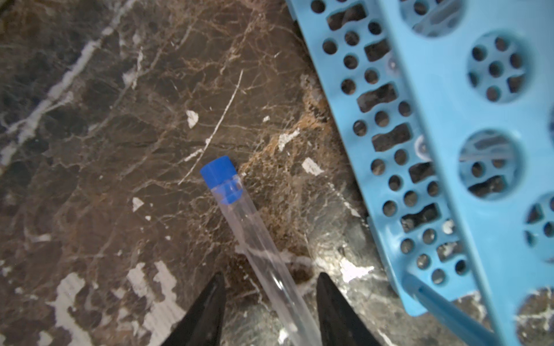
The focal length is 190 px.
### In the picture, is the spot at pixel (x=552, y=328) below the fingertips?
Yes

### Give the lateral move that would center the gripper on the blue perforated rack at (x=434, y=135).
Right by 1.6 in

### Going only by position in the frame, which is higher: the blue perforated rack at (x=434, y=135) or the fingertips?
The blue perforated rack at (x=434, y=135)

